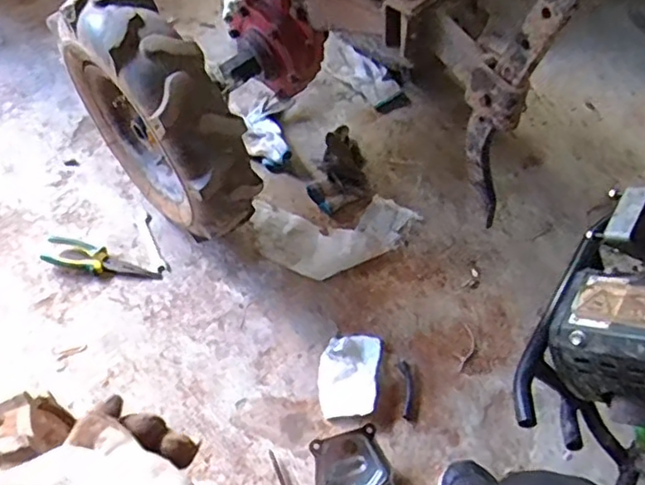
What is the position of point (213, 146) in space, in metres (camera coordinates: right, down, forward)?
(-0.152, -0.134, 0.864)

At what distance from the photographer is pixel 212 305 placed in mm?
1151

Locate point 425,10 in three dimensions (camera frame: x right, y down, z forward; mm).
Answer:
(133, -298, 795)

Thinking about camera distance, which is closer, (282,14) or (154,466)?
(154,466)

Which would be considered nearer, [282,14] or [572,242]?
[282,14]

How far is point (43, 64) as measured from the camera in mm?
1472

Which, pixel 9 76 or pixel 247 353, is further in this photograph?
pixel 9 76

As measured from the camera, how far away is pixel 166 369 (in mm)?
1065

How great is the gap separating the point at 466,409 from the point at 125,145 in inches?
30.65

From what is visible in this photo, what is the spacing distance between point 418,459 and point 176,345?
458 millimetres

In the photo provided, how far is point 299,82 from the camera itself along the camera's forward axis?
1.156 m

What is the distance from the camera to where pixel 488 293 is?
1.236 metres

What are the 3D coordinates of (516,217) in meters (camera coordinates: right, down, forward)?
(0.424, -0.055, 1.354)

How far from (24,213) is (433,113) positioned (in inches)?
36.59

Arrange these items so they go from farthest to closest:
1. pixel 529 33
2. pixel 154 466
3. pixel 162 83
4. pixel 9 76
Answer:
pixel 9 76 → pixel 162 83 → pixel 529 33 → pixel 154 466

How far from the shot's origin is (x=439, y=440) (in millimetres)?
1028

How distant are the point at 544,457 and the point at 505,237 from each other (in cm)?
48.0

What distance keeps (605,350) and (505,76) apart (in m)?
0.325

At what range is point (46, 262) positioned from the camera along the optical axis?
1147mm

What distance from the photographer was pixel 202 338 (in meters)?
1.110

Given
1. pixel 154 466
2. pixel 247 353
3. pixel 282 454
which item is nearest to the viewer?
pixel 154 466

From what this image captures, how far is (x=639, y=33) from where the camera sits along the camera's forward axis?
75.95 inches

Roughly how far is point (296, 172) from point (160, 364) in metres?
0.500
